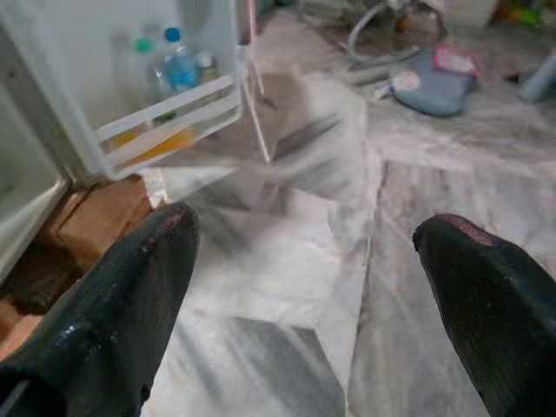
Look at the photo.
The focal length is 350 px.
the lowest door rack located at (169, 117) depth from viewpoint: 75.8 cm
camera range to point (473, 166): 119.8 cm
viewer distance to point (269, 198): 106.9 cm
point (327, 158) camera depth: 119.0 cm
distance from the lowest door rack located at (169, 117) to point (269, 198): 41.0 cm
point (313, 389)/point (49, 16) closer to camera: point (49, 16)
